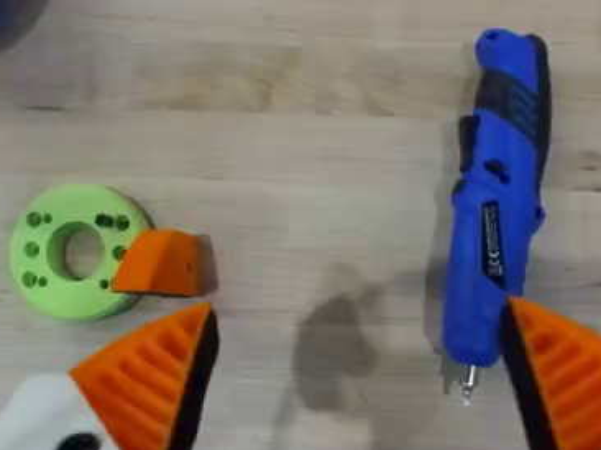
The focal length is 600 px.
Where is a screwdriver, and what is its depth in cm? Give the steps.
Pixel: (503, 133)
Edge pixels: (485, 366), (512, 31)
Span in pixels = sqrt((512 - 485)**2 + (366 - 31)**2) = 336 px
Real span ~ 20.0 cm
Depth = focal length * real span / span in pixels = 600 * 20.0 / 336 = 35.7 cm
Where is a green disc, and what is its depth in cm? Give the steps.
Pixel: (73, 207)
Edge pixels: (63, 319), (89, 185)
Span in pixels = sqrt((89 - 63)**2 + (319 - 185)**2) = 136 px
Real span ~ 8.6 cm
Depth = focal length * real span / span in pixels = 600 * 8.6 / 136 = 37.9 cm
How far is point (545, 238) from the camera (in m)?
0.38
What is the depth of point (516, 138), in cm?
35.1
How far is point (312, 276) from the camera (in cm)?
39.1
